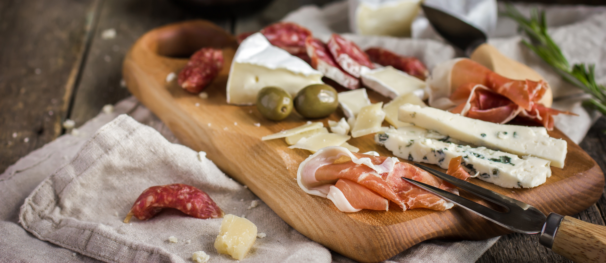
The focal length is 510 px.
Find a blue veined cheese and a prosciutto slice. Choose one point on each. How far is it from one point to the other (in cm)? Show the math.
Blue veined cheese: pixel (470, 155), depth ≈ 26.6 cm
Prosciutto slice: pixel (370, 179), depth ≈ 24.7 cm
Offset in the image plane ≈ 5.6 cm
Depth offset = 26.6 − 24.7 = 1.9 cm
Total distance = √(offset in the image plane² + depth offset²) = √(5.6² + 1.9²) = 5.9 cm
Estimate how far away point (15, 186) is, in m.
0.28
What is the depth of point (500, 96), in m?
0.32
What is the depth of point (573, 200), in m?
0.27
